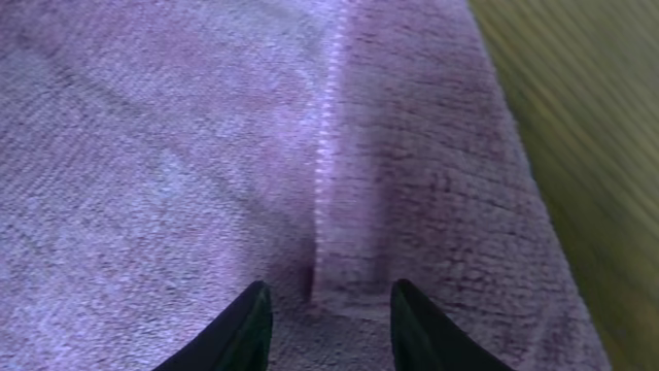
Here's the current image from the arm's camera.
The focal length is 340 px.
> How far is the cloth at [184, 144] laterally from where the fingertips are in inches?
Left by 1.7 inches.
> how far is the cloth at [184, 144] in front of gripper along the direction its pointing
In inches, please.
Approximately 1.1 inches.
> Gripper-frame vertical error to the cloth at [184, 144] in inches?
Up by 1.5 inches.
